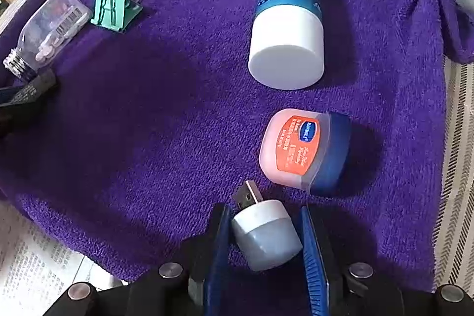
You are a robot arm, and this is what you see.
need width of the white charger located at (265, 235)
In millimeters, please.
=> 21 mm
